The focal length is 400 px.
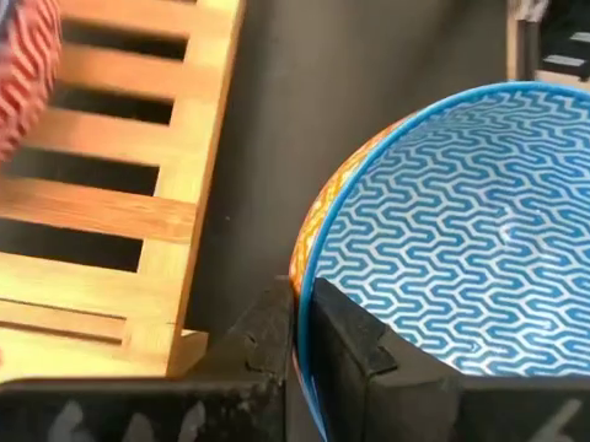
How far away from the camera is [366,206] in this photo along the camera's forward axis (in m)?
0.127

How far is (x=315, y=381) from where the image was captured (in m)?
0.089

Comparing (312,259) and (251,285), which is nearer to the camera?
(312,259)

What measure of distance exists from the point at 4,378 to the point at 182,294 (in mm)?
59

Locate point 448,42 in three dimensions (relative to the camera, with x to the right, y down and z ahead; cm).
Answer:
(13.5, -15.8, 36.4)

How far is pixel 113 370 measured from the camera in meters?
0.117

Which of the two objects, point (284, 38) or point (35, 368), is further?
point (284, 38)

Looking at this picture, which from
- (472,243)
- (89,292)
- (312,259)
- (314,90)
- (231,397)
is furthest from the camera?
(314,90)

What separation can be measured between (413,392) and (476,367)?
10.8 cm

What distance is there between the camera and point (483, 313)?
14.2 centimetres

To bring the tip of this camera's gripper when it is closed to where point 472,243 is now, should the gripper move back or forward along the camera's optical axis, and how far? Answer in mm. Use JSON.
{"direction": "forward", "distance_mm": 33}

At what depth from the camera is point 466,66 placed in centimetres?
36.0

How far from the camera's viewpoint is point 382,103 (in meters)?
0.339

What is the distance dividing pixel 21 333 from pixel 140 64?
101 millimetres

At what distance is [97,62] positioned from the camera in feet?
0.462

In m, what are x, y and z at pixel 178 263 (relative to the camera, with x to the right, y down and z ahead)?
(-0.038, 0.014, 0.128)

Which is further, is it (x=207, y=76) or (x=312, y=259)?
(x=207, y=76)

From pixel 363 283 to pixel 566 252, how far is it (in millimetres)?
74

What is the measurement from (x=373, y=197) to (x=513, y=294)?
6.4 centimetres

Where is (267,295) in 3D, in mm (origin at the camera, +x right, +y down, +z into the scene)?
(-7, 17, 92)

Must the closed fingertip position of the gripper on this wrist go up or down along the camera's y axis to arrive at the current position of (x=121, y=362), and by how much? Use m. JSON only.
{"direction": "down", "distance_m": 0.024}

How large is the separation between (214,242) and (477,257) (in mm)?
193

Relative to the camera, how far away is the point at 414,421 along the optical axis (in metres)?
0.045

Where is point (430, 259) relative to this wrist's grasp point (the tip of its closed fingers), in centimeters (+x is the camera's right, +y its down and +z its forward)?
(4.5, -0.7, 2.9)

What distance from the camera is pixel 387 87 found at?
344mm

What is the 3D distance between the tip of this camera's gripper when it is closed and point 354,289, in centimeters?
2.6

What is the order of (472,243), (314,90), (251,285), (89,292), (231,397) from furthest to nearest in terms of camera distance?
1. (314,90)
2. (251,285)
3. (472,243)
4. (89,292)
5. (231,397)
